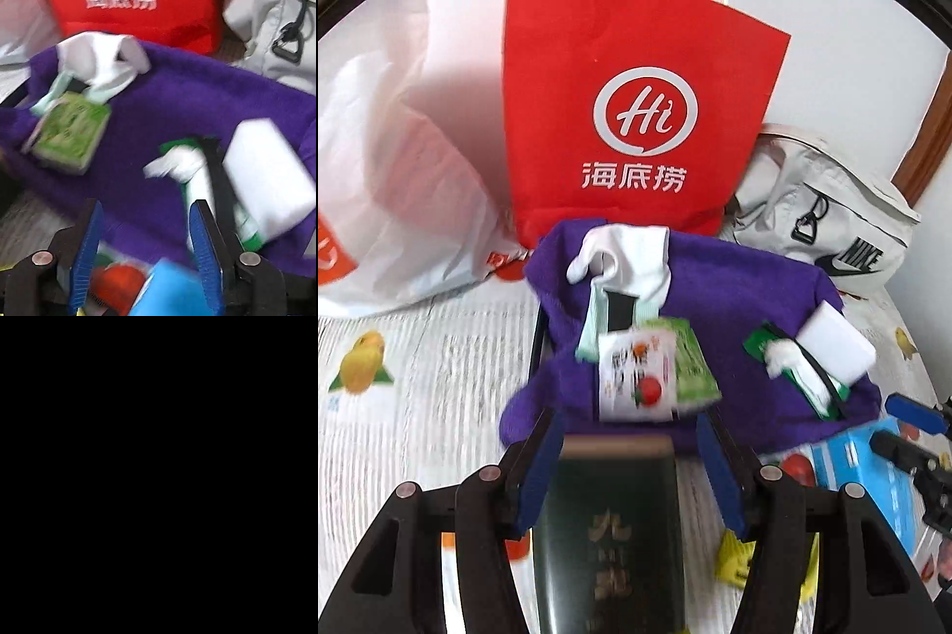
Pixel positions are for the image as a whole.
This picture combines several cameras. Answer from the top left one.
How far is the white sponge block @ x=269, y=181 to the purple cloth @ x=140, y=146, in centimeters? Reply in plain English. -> The real-world distance between the white sponge block @ x=269, y=181 and the purple cloth @ x=140, y=146 is approximately 13.3 centimeters.
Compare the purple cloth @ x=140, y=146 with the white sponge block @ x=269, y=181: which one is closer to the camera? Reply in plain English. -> Looking at the purple cloth @ x=140, y=146 and the white sponge block @ x=269, y=181, the camera sits closer to the white sponge block.
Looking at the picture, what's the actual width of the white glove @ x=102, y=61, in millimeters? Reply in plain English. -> For the white glove @ x=102, y=61, the width is 81 millimeters.
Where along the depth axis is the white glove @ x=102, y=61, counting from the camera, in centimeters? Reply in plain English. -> The z-distance from the camera to the white glove @ x=102, y=61 is 30.5 centimeters.
